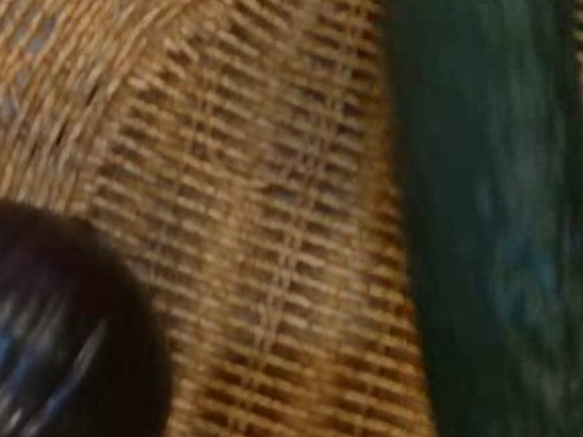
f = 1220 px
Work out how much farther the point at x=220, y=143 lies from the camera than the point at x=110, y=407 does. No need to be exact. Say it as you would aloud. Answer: sixty-five millimetres
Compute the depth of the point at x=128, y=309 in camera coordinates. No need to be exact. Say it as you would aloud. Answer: two hundred sixty millimetres
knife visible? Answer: no
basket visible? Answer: yes
